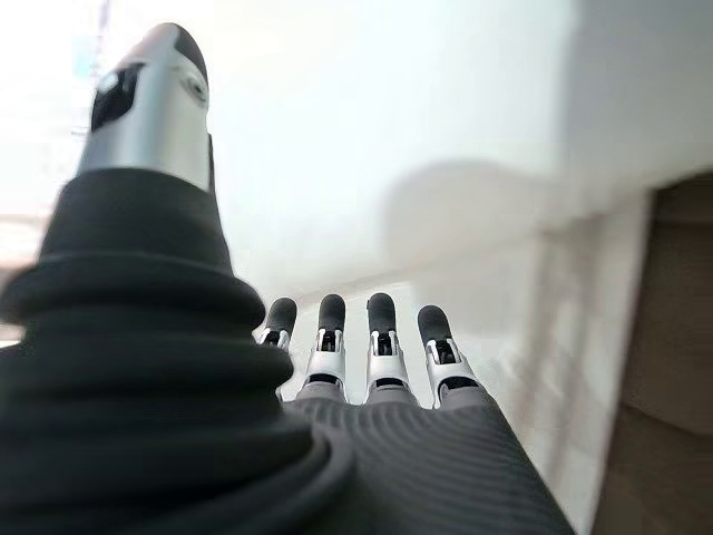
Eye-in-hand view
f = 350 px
1. Taking depth into account, what's the distance between pixel column 699, row 204 and pixel column 526, row 184?
1. 3.2cm 2. 5.7cm 3. 18.4cm 4. 10.3cm
3. 18.4cm
2. depth check: pixel column 516, row 305 vs pixel column 709, row 75, which is farther
1. pixel column 516, row 305 2. pixel column 709, row 75
1. pixel column 516, row 305
3. What is the Euclidean distance between pixel column 476, row 341 and pixel column 709, row 75?
1. 6.0cm 2. 12.6cm 3. 2.9cm 4. 26.3cm
4. 26.3cm
4. How much distance separates the camera from pixel column 695, row 233?
1. 33.7cm 2. 11.8cm 3. 56.9cm 4. 19.9cm
1. 33.7cm
